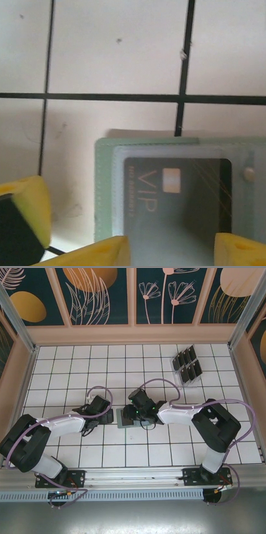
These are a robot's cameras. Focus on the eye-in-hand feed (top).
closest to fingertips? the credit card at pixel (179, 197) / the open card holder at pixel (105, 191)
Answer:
The credit card.
